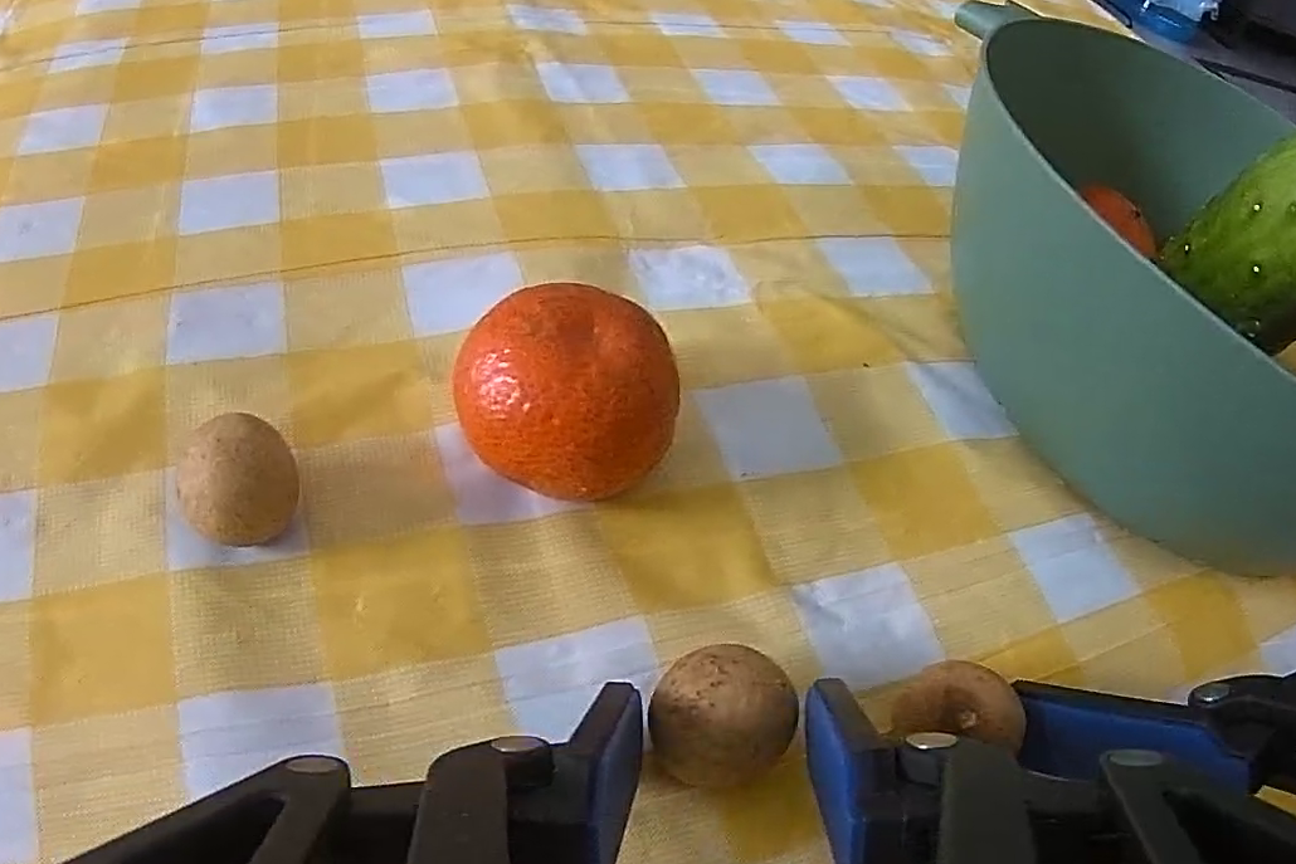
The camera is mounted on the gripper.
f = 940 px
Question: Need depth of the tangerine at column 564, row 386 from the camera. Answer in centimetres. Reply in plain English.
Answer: The camera sees the tangerine at column 564, row 386 at a depth of 17.5cm.

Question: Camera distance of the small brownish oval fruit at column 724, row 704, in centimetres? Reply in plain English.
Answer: The small brownish oval fruit at column 724, row 704 is at a depth of 15.4cm.

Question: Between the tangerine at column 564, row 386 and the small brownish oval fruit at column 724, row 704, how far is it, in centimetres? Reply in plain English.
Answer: The small brownish oval fruit at column 724, row 704 and the tangerine at column 564, row 386 are 6.6cm apart.

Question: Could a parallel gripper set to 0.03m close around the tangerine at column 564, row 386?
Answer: no

